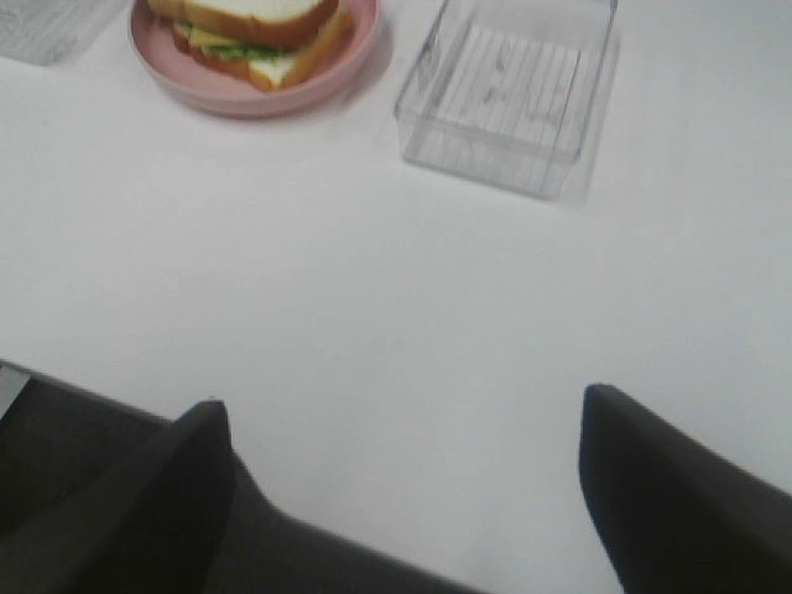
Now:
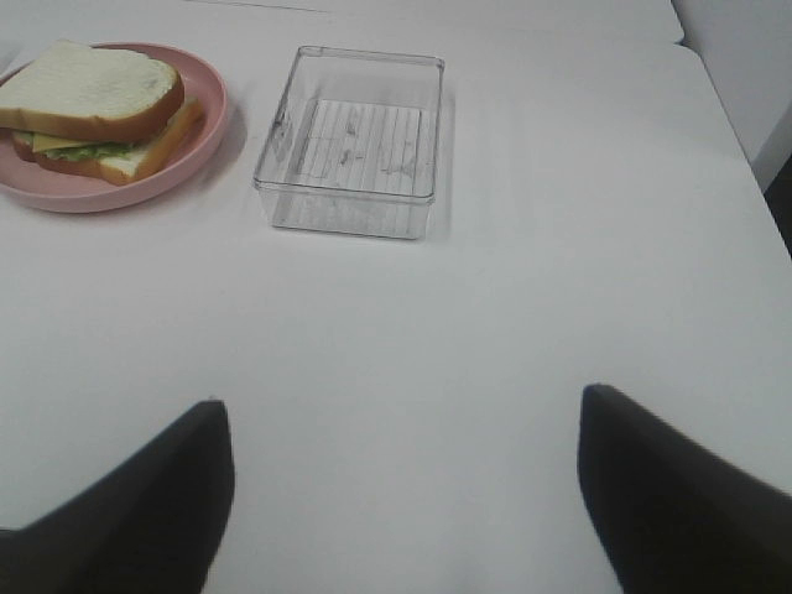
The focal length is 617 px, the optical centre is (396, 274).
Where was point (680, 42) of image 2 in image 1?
out of view
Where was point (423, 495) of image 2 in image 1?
[510, 459]
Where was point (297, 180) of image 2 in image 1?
[436, 112]
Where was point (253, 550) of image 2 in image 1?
[339, 471]
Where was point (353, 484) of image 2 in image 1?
[442, 432]
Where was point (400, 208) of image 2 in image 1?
[538, 161]
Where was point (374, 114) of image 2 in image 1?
[528, 49]
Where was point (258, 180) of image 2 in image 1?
[398, 107]
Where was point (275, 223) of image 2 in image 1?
[407, 156]
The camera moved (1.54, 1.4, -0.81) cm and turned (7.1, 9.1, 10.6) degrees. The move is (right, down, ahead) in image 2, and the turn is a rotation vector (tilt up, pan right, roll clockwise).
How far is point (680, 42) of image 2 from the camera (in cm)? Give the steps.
Same point in image 1: out of view, so can't triangulate
Depth ≈ 67.8 cm
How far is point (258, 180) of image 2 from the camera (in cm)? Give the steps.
Same point in image 1: (398, 107)
Lens distortion: small
Without the rotation = (398, 107) rotated by (-7.1, -9.1, -10.6) degrees = (277, 196)
Shift in x = 277 - 258 = 19 px
Pixels from centre = 277 - 396 = -119 px
Depth = (focal length * move right - pixels from centre * move ahead) / shift = (617 * 1.54 - (-119) * (-0.81)) / 19 = (950.18 - 96.39) / 19 = 853.79 / 19 = 44.9 cm
